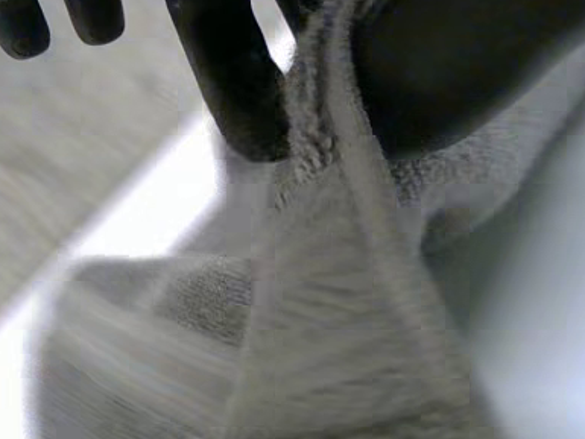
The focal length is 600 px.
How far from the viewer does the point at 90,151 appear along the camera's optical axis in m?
0.689

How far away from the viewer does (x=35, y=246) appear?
0.647 meters

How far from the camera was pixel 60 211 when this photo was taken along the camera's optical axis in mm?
665

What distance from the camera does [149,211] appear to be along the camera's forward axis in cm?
60.9

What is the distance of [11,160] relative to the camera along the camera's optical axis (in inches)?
24.97

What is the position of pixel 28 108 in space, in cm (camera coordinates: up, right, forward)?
(12.2, -29.2, 64.6)

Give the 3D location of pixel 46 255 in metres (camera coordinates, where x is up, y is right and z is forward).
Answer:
(-0.040, -0.273, 0.654)

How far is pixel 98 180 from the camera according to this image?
0.695 m

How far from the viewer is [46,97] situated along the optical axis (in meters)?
0.660

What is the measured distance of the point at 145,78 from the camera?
738mm

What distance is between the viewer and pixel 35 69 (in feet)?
2.143
